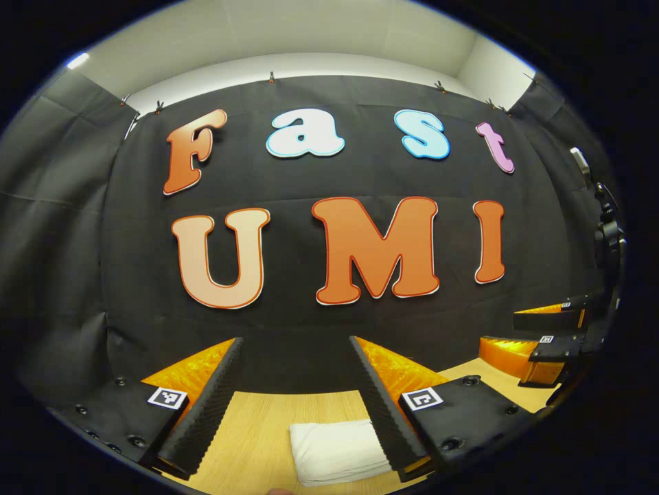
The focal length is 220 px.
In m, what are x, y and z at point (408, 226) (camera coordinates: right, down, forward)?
(0.199, -0.059, 0.522)

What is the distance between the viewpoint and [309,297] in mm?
511

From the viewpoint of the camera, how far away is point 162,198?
52.2cm

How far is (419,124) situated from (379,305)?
0.625m

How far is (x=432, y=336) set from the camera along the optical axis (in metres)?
0.518

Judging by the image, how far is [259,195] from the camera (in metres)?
0.522

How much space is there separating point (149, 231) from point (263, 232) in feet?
1.290

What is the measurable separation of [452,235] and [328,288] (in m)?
0.365

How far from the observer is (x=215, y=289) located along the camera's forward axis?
49.9cm

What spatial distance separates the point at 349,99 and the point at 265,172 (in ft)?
1.386

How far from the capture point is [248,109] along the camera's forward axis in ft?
1.815

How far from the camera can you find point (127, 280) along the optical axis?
0.479m

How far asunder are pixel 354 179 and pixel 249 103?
478 millimetres

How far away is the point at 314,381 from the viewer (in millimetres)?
491

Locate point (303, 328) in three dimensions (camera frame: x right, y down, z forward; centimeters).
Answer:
(-5.8, 22.9, 50.7)

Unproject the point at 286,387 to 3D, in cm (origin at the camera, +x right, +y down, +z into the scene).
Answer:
(-10.0, 43.5, 48.0)

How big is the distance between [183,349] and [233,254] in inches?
15.34

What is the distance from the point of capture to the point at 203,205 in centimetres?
51.7
